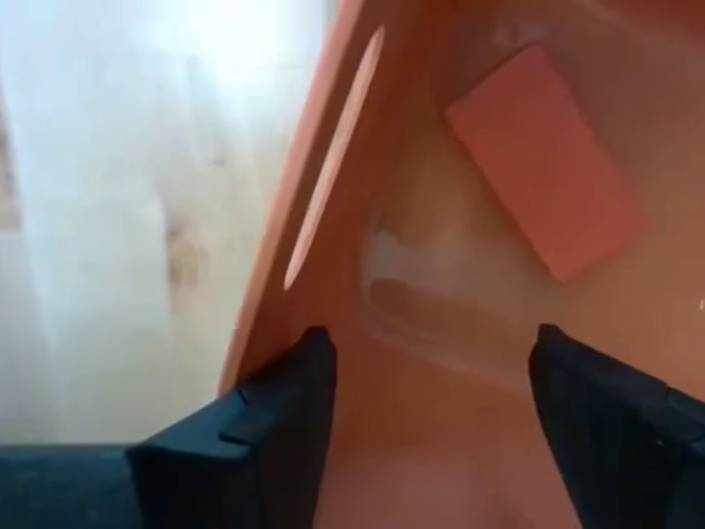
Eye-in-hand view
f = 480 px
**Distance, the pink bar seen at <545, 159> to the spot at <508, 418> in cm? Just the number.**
9.4

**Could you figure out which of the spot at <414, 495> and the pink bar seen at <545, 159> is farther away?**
spot at <414, 495>

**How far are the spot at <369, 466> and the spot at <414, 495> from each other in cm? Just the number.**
2.3

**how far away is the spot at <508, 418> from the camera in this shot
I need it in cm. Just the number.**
17.0

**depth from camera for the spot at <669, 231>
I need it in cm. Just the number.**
14.5

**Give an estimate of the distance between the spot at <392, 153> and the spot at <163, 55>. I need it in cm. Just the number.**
6.8

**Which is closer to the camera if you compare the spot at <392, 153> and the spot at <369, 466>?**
spot at <392, 153>

